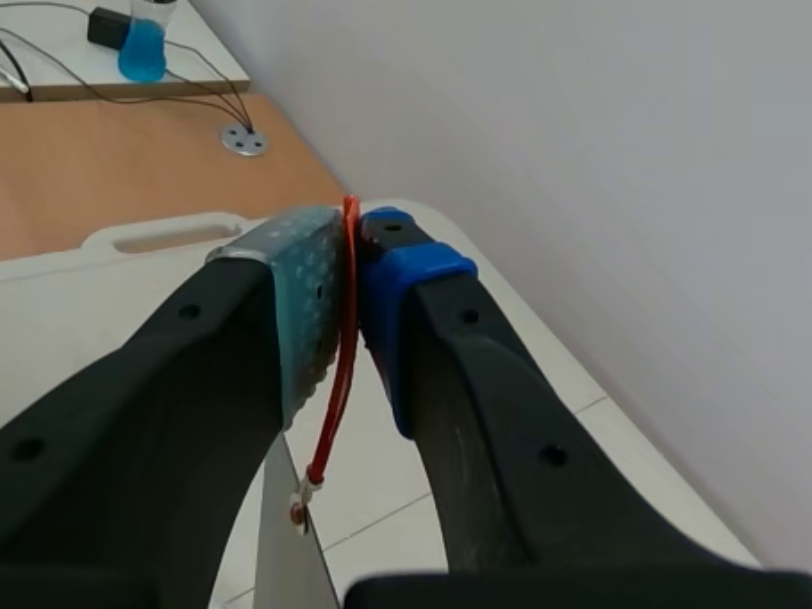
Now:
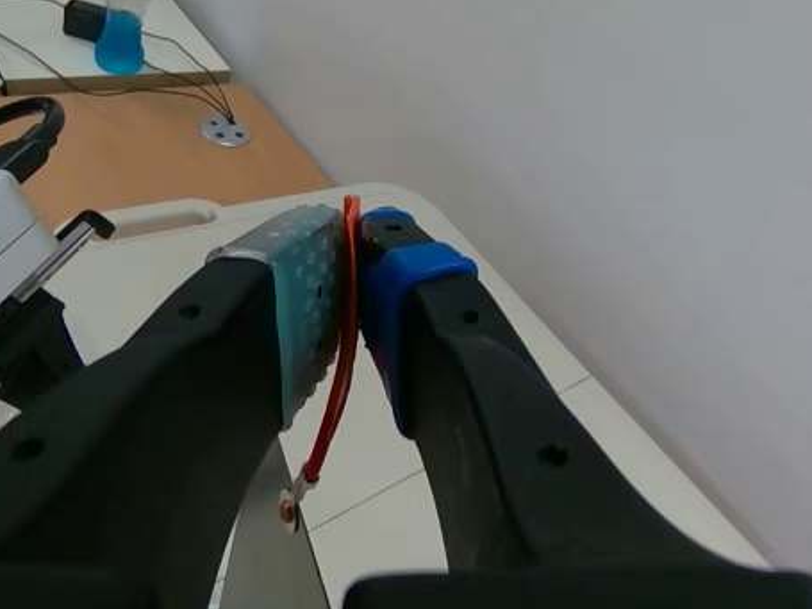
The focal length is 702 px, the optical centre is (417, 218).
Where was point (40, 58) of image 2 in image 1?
[64, 65]
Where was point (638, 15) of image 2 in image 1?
[659, 38]
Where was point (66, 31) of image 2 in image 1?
[91, 39]
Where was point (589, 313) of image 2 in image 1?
[604, 331]
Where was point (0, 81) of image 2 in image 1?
[26, 87]
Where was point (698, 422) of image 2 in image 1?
[711, 443]
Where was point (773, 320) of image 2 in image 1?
[789, 345]
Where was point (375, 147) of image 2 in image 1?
[393, 160]
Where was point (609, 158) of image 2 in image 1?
[627, 178]
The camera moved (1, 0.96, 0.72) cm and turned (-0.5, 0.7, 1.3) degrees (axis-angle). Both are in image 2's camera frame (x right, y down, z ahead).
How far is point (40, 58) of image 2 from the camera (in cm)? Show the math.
Same point in image 1: (64, 65)
Lens distortion: small
Corrected for the turn = (64, 65) rotated by (0.5, -0.7, -1.3) degrees = (49, 66)
Parallax in x = 49 - 40 = 9 px, too small to triangulate
Depth: about 98.5 cm
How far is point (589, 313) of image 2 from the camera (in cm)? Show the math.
Same point in image 1: (604, 331)
Lens distortion: small
Corrected for the turn = (604, 331) rotated by (0.5, -0.7, -1.3) degrees = (597, 320)
Parallax in x = 597 - 589 = 8 px, too small to triangulate
Depth: about 74.8 cm
